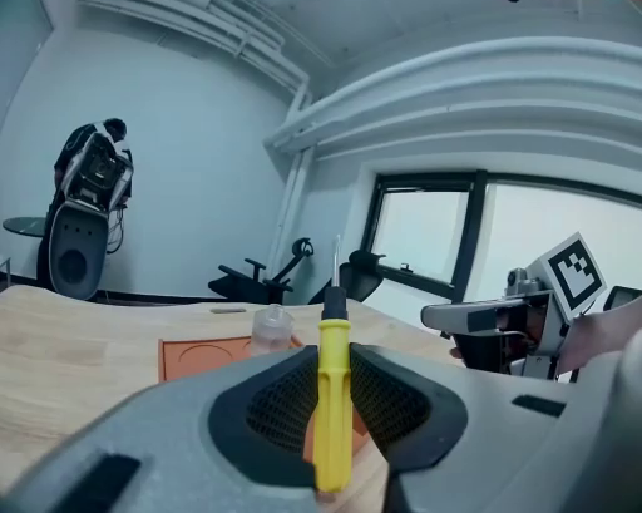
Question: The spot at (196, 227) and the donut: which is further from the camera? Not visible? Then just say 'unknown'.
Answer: unknown

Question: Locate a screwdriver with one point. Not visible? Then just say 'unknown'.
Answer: (332, 395)

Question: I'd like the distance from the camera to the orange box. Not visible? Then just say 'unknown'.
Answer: Roughly 0.24 m

